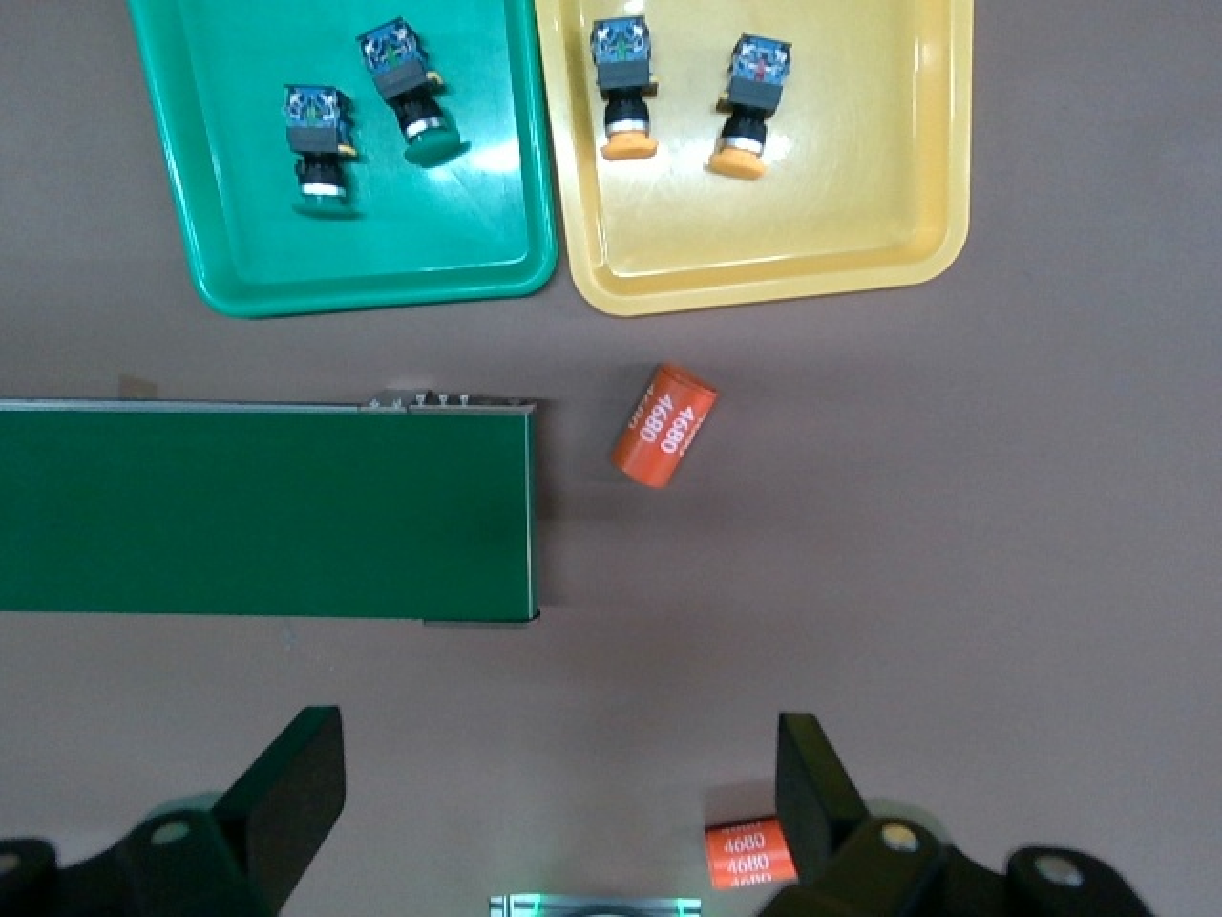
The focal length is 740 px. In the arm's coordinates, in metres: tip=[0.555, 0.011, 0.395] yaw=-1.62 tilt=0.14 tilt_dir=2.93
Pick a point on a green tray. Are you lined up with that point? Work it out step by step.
Green tray: at (346, 268)
Spot straight below the gripper: (607, 406)
Offset right in the picture ≈ -0.184 m
Offset up in the picture ≈ 0.102 m
Picture right, in the arm's axes = (cos(yaw), sin(yaw)) = (cos(-1.62), sin(-1.62)) = (-0.049, -0.999)
Picture up, in the arm's axes = (-sin(yaw), cos(yaw)) = (0.999, -0.049)
Move = offset right × picture right + offset up × picture up = -0.184 × (-0.049, -0.999) + 0.102 × (0.999, -0.049) = (0.111, 0.179) m
Target = tip + move = (0.555, 0.011) + (0.111, 0.179) = (0.666, 0.190) m
Distance to move = √(0.111² + 0.179²) = 0.211 m
Lined up (within 0.02 m)? 0.211 ≥ 0.02, so no
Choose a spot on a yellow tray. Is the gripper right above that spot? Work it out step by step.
Yellow tray: at (841, 249)
Spot straight below the gripper: (607, 406)
Offset right in the picture ≈ 0.165 m
Offset up in the picture ≈ 0.111 m
Picture right, in the arm's axes = (cos(yaw), sin(yaw)) = (cos(-1.62), sin(-1.62)) = (-0.049, -0.999)
Picture up, in the arm's axes = (-sin(yaw), cos(yaw)) = (0.999, -0.049)
Move = offset right × picture right + offset up × picture up = 0.165 × (-0.049, -0.999) + 0.111 × (0.999, -0.049) = (0.103, -0.170) m
Target = tip + move = (0.555, 0.011) + (0.103, -0.170) = (0.658, -0.159) m
Distance to move = √(0.103² + (-0.170)²) = 0.199 m
Lined up (within 0.02 m)? 0.199 ≥ 0.02, so no
